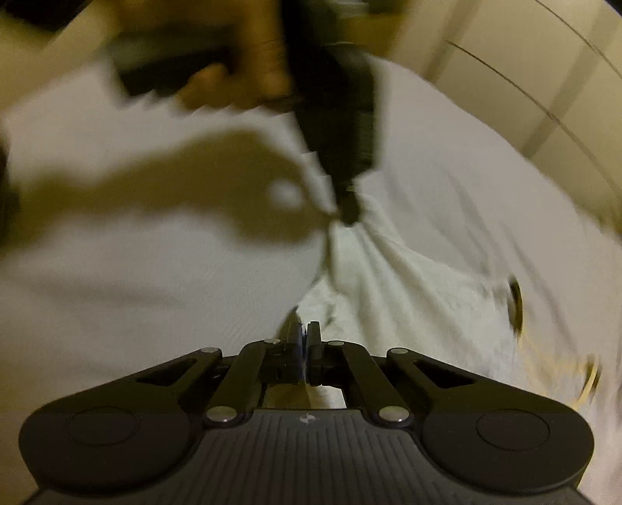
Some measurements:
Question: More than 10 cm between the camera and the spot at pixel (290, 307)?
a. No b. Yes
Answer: b

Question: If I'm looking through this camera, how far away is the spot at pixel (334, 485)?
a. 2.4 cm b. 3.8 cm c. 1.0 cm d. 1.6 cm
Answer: b

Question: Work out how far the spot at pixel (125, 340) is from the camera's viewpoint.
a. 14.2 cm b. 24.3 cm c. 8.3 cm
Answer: a

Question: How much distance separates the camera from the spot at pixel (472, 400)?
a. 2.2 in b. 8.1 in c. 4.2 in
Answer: a

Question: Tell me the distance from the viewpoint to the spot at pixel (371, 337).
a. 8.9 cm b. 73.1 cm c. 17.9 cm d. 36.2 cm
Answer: c

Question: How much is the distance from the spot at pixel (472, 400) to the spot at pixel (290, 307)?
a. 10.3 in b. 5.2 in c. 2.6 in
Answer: b

